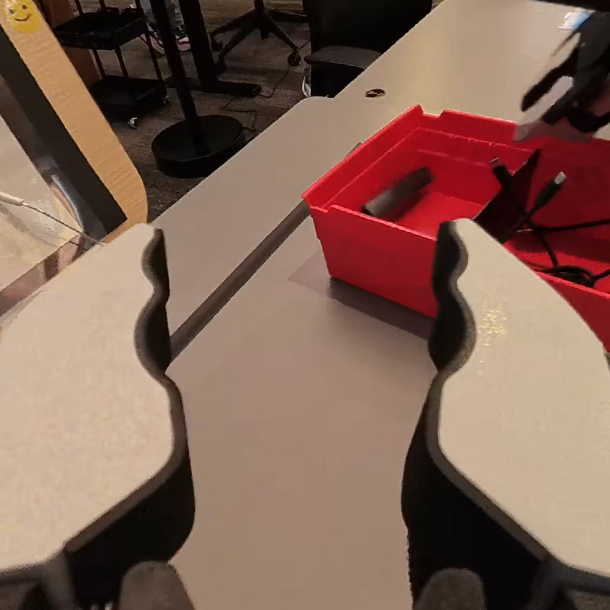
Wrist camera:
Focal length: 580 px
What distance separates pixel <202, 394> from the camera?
around 51.4 cm
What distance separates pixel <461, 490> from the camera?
around 7.1 cm
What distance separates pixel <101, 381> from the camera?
around 8.4 cm
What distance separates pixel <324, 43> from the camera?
around 143.8 cm
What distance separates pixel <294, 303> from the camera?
around 58.3 cm
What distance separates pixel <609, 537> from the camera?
around 6.6 cm
